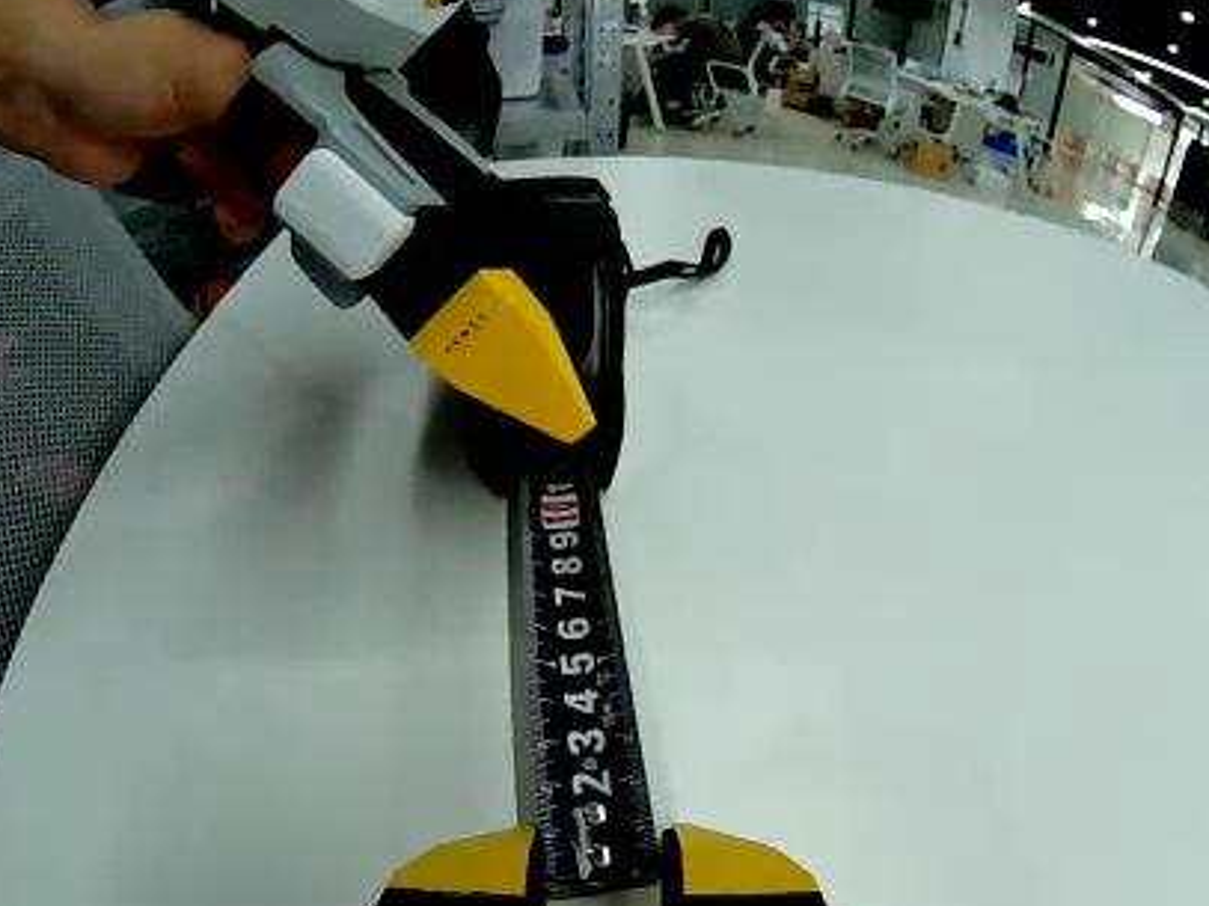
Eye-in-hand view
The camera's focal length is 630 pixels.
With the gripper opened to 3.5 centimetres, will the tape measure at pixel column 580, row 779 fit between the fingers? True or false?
True
